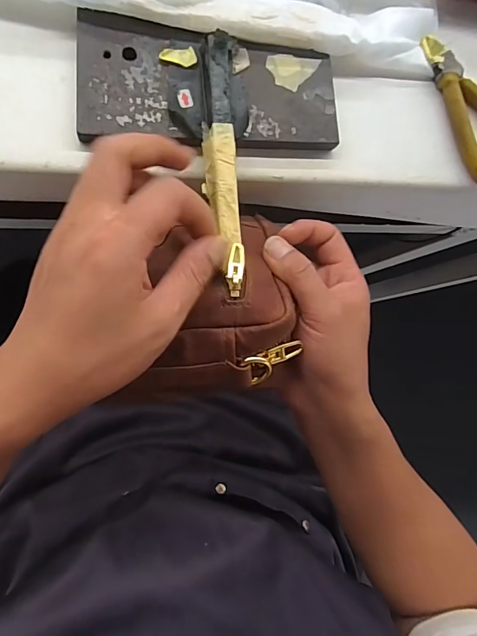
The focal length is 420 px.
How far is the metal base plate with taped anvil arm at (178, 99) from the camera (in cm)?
26.8
